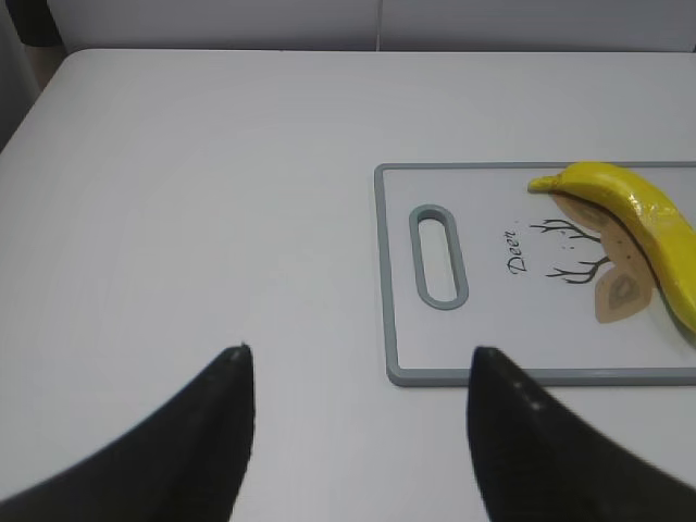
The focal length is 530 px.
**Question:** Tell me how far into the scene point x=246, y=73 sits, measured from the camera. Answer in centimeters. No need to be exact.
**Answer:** Around 64 centimeters.

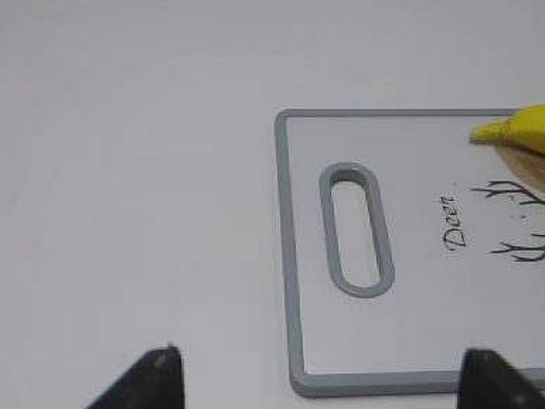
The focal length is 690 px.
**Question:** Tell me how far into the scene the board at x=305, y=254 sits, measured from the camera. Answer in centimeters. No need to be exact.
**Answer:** Around 43 centimeters.

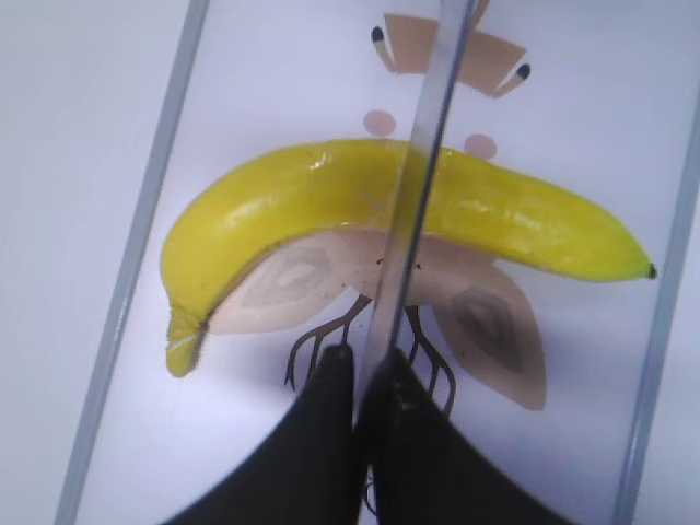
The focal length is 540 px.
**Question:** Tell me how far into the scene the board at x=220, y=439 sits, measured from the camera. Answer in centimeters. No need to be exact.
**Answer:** Around 22 centimeters.

